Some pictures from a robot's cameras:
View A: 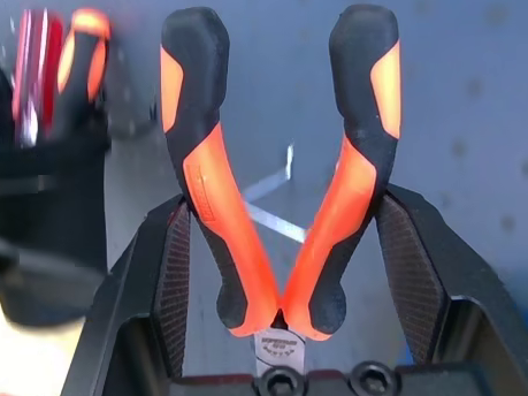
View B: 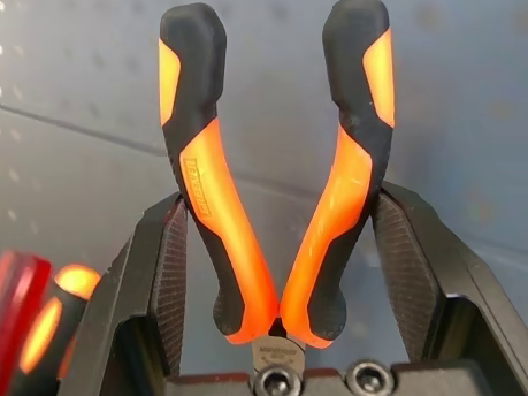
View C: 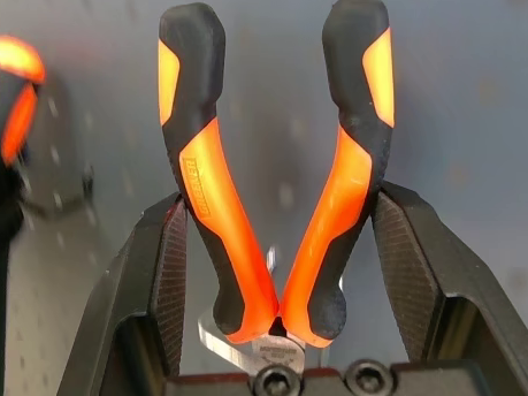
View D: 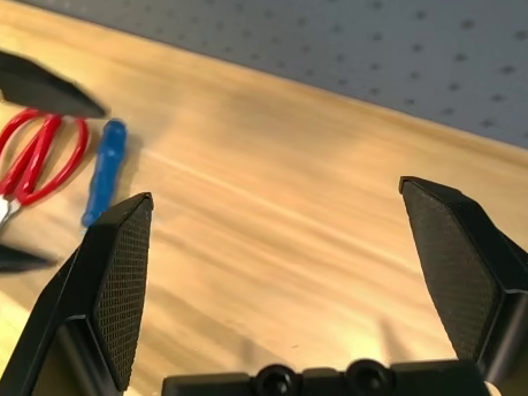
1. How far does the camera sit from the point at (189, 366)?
29.5 cm
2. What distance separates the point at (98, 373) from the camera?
9.2 cm
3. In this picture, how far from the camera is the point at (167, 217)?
34.3 cm
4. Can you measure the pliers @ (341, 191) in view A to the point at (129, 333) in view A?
6.7 cm
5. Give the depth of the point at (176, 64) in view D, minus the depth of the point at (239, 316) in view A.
26.9 cm
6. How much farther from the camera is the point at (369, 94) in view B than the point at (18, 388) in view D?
4.1 cm
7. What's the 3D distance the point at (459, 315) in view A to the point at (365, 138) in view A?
4.9 cm
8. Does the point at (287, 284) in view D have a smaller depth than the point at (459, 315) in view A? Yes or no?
no
